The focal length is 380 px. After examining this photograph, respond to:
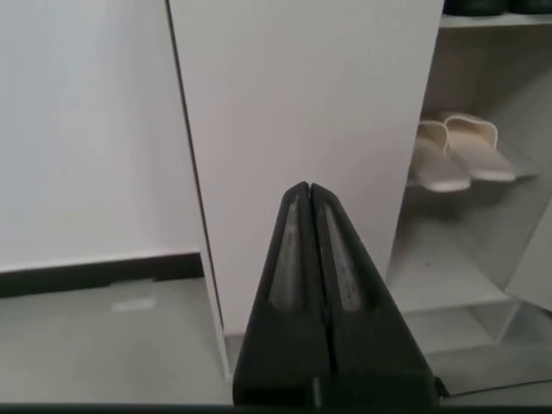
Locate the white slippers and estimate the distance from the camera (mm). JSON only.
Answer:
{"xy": [462, 154], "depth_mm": 538}

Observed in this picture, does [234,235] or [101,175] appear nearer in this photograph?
[234,235]

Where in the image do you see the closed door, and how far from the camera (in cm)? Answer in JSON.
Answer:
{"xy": [292, 115], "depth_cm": 38.4}

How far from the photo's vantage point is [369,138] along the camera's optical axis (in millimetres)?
409

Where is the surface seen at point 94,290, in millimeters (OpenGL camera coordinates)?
(-384, -177, -793)

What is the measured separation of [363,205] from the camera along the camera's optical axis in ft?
1.504

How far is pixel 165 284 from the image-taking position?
2.640ft

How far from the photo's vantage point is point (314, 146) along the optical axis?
0.406 m

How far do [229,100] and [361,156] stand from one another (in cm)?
15.9

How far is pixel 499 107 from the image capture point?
60.9 centimetres

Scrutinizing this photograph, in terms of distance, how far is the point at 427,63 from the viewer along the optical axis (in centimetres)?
37.2

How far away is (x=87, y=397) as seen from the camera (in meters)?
0.615

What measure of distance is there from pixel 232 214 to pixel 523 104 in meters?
0.469

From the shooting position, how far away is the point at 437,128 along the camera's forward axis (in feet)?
1.841

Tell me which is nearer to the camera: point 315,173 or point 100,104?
point 315,173

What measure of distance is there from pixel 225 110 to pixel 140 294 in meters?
0.548

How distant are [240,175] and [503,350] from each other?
60.7 cm

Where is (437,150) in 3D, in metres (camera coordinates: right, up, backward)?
(0.241, 0.085, -0.556)
